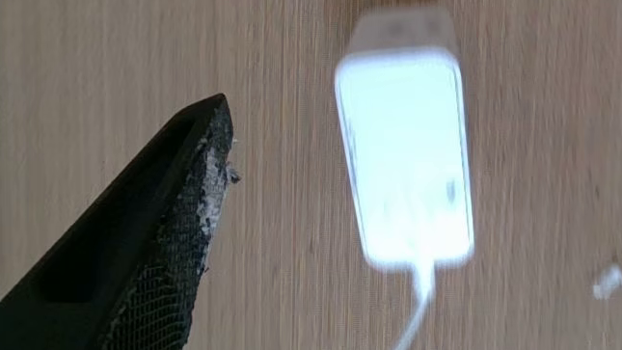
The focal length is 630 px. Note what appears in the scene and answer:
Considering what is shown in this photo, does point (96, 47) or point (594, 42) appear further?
point (96, 47)

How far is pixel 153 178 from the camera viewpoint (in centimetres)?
9.9

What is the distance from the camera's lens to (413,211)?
0.157m

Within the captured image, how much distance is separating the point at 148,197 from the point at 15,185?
165 mm

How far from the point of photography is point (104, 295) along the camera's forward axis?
7.8 cm

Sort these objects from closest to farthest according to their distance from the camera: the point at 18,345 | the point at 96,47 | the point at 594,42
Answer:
the point at 18,345, the point at 594,42, the point at 96,47

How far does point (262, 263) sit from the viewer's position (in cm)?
22.7

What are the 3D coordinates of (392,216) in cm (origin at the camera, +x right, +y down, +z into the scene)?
(2.1, 1.0, 15.9)

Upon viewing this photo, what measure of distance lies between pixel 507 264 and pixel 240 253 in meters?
0.093

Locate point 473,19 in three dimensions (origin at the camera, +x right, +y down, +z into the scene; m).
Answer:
(0.053, -0.051, 0.200)

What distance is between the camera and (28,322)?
2.99 inches

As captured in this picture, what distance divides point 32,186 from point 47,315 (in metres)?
0.177

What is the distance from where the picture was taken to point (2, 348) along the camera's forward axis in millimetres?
73

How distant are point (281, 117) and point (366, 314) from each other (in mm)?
75

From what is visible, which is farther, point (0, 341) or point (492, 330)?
point (492, 330)

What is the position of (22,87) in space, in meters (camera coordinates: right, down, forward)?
(-0.098, -0.031, 0.234)

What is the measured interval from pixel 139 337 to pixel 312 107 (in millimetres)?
140

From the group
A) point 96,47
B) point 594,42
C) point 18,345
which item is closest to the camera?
point 18,345

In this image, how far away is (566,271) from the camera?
206 mm

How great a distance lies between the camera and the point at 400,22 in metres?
0.192

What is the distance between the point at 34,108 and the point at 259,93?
0.261 feet

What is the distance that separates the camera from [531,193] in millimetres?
204
